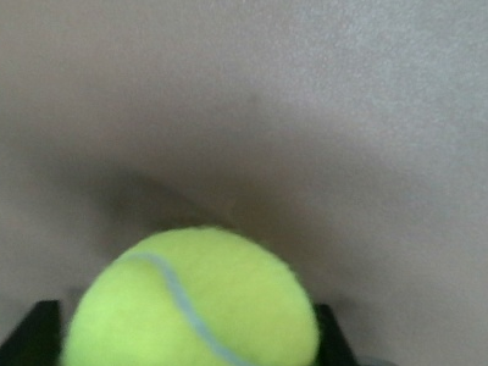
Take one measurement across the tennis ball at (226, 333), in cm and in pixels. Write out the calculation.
Real size ≈ 6.5 cm
Opposite edges: (68, 333), (317, 333)
Size in pixels = 317 - 68 = 249 px
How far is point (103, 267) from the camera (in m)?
0.168
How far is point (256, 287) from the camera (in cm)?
11.8
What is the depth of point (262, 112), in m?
0.154
